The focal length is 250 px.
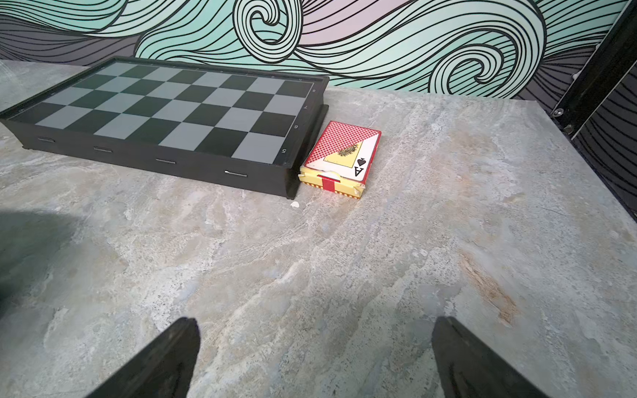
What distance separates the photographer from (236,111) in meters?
0.27

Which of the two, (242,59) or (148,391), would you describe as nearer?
(148,391)

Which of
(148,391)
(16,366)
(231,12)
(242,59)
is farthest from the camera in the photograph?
(242,59)

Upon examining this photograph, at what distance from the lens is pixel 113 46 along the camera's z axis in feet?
1.40

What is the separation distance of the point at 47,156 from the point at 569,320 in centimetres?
50.6

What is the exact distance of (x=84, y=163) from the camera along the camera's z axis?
10.47 inches

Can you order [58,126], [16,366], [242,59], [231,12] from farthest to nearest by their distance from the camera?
[242,59] > [231,12] > [58,126] > [16,366]

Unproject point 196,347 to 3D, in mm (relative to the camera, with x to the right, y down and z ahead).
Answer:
(-55, 62, 112)

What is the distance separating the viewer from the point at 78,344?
0.16 metres

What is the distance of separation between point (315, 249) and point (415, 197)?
10.9 cm

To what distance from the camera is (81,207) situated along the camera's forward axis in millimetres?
230

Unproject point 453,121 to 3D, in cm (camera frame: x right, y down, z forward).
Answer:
(17.2, -9.4, 32.0)

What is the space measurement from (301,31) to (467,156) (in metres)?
0.30

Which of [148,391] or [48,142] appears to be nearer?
[148,391]

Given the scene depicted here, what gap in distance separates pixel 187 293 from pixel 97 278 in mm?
75

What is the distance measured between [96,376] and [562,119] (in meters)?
0.59

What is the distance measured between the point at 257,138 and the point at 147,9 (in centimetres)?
35.1

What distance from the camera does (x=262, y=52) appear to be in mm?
406

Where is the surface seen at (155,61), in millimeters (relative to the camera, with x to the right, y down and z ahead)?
(-250, -197, 364)

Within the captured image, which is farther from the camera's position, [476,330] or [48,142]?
[48,142]

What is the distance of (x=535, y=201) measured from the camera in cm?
23.9

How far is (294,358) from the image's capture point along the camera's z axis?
158 millimetres

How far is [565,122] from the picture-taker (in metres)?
0.38
